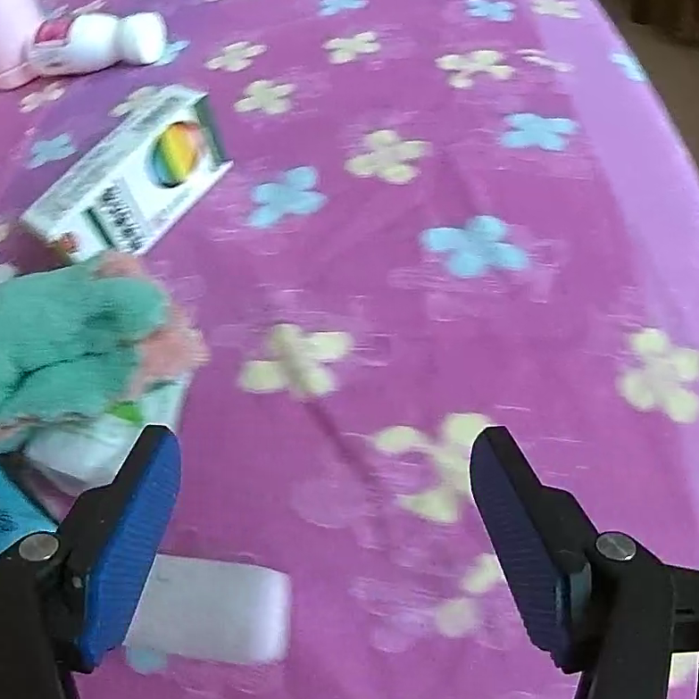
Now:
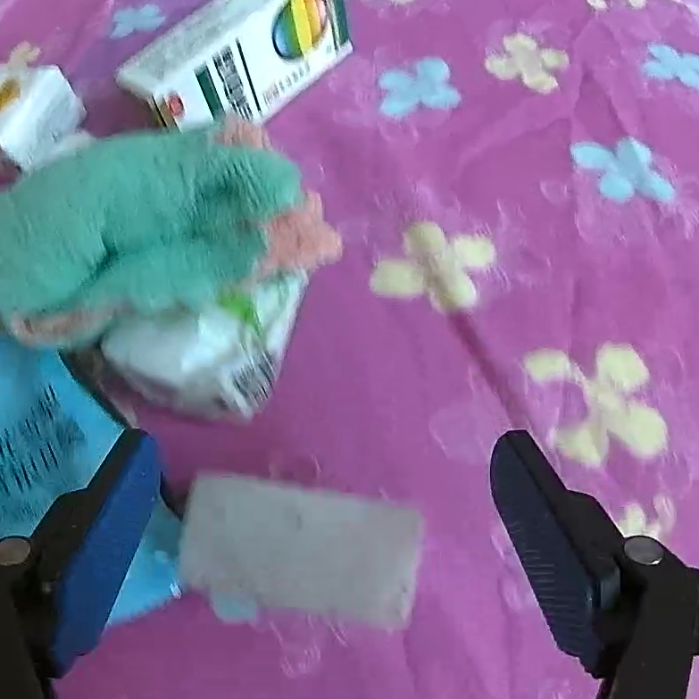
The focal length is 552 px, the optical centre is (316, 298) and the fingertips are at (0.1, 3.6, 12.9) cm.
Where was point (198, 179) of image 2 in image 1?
[82, 311]
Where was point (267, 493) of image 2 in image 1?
[163, 560]
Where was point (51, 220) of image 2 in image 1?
out of view
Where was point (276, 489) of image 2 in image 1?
[169, 558]
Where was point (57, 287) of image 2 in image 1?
out of view
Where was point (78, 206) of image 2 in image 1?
out of view
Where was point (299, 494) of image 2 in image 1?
[187, 562]
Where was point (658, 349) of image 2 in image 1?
[507, 410]
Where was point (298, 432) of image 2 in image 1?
[183, 510]
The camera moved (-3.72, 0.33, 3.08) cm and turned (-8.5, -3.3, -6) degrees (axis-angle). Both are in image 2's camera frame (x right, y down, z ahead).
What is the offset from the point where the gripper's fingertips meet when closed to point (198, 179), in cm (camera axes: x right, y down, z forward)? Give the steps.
Match in image 1: (82, 311)
Lens distortion: too large to triangulate
Depth by eye ≈ 15.8 cm
Right of the camera ≈ -3.5 cm
Down from the camera ≈ -3.5 cm
Offset = (right, down, depth) − fingertips = (-3.5, -3.5, 15.8) − (0.1, 3.6, 12.9) = (-3.6, -7.1, 2.9) cm
Would the fingertips close on that exact spot? no
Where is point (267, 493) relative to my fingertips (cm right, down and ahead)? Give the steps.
Match in image 1: (163, 560)
Lens distortion: too large to triangulate
Depth by eye ≈ 12.1 cm
Right of the camera ≈ -1.1 cm
Down from the camera ≈ 4.5 cm
Offset = (right, down, depth) − fingertips = (-1.1, 4.5, 12.1) − (0.1, 3.6, 12.9) = (-1.2, 0.9, -0.8) cm
Would the fingertips close on that exact spot? yes
